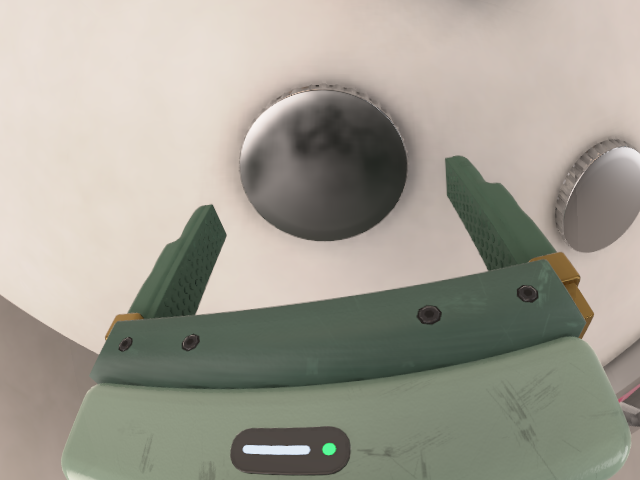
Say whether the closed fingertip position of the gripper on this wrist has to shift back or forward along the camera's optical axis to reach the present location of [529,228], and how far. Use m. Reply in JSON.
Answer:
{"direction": "back", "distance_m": 0.065}

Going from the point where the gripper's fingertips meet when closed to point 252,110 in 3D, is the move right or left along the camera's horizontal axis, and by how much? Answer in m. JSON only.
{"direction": "left", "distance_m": 0.040}

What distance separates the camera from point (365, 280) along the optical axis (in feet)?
0.774

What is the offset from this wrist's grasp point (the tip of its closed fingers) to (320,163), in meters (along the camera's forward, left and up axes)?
(0.018, 0.004, 0.020)

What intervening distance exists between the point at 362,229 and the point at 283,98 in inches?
3.48

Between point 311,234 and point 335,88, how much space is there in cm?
8.7

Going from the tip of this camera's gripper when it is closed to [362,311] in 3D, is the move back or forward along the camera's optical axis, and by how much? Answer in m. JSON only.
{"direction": "back", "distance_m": 0.088}

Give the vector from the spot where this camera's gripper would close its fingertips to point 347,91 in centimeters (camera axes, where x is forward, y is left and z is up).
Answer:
(-0.1, -1.0, 5.4)

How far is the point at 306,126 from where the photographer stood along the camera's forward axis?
0.157m

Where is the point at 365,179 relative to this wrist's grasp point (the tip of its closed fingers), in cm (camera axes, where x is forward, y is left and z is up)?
(2.3, -2.1, 1.3)

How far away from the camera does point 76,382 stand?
1123mm

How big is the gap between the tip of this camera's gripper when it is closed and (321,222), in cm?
4.2

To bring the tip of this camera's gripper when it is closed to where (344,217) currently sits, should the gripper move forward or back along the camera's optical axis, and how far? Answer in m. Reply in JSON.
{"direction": "forward", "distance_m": 0.038}

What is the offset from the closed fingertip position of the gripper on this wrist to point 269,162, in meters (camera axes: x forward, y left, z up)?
(0.018, 0.031, 0.021)

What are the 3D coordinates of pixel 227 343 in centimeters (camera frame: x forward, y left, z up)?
(6.4, 1.9, -2.1)

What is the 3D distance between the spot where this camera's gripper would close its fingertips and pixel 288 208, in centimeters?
4.2

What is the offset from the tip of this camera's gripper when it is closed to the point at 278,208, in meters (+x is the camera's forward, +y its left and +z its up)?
(0.036, 0.028, -0.002)

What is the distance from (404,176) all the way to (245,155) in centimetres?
8.6

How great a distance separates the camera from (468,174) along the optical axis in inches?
4.71

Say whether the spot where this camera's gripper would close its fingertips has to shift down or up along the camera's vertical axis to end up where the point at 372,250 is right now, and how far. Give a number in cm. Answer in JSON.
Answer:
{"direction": "down", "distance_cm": 2.7}
